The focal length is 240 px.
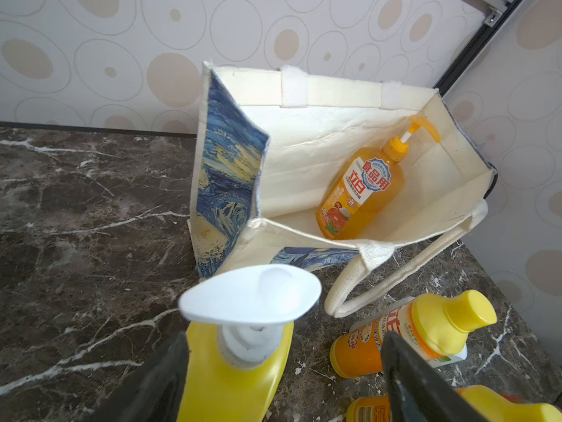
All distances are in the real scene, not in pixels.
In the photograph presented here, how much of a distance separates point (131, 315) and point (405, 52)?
811mm

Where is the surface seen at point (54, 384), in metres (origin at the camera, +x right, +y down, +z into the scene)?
(-0.246, 0.178, 0.261)

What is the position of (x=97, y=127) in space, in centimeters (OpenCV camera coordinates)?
(-38.8, -16.5, 50.5)

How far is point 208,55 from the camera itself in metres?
0.482

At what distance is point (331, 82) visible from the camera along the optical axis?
275 mm

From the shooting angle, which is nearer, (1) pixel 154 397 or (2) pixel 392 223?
(1) pixel 154 397

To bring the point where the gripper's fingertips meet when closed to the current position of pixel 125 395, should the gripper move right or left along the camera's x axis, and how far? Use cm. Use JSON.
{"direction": "left", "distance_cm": 4.3}

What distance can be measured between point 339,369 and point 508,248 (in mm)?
626

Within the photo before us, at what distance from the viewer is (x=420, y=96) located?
1.153ft

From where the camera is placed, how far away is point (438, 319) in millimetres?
218

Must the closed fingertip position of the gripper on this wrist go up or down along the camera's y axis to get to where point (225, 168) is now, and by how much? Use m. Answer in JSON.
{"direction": "up", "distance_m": 0.090}

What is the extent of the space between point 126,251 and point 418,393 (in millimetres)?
403

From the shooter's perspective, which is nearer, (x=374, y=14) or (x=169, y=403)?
(x=169, y=403)

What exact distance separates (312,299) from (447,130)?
1.171 ft

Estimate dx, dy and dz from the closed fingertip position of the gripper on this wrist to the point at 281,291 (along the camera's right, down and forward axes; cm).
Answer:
(-0.1, -2.0, 0.0)

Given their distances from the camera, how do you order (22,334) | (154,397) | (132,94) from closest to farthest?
(154,397), (22,334), (132,94)

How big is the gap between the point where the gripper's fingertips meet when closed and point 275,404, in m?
0.290

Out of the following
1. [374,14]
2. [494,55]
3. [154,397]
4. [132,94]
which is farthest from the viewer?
[494,55]

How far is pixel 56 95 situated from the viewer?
44.4 centimetres

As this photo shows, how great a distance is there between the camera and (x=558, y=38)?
53.4cm

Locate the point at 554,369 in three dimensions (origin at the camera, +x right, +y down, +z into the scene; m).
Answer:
(0.606, 0.328, 0.512)

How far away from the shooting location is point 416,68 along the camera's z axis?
676 millimetres

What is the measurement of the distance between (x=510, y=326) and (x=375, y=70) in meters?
0.677

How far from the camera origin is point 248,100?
0.222m

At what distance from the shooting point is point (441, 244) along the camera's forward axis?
289 mm

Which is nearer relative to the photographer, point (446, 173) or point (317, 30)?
point (446, 173)

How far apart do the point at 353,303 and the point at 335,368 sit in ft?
0.384
